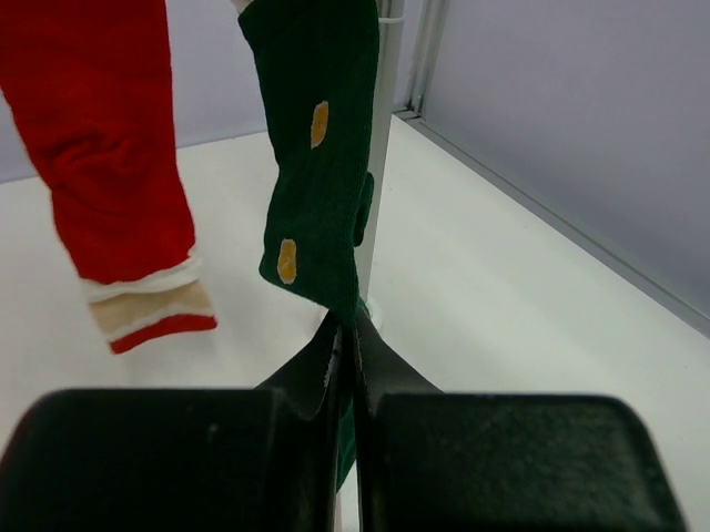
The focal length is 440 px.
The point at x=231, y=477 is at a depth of 3.0 centimetres.
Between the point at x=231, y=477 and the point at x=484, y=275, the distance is 45.6 centimetres.
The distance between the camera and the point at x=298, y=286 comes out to 15.0 centimetres.
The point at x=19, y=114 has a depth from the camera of 19.5 centimetres.
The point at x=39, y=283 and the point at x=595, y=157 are 65.1 centimetres apart.
